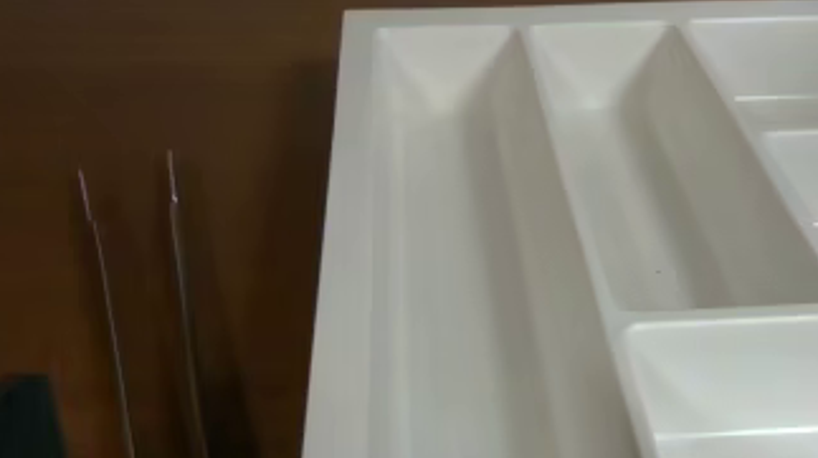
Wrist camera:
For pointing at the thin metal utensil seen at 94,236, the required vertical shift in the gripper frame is down.
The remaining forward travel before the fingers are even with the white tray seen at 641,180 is 26.4 centimeters.
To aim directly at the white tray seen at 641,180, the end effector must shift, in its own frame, down.
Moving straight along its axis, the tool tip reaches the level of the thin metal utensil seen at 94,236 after 22.9 centimeters.
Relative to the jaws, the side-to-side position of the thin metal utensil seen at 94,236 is 15.8 centimeters to the left.
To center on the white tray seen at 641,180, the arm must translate right.
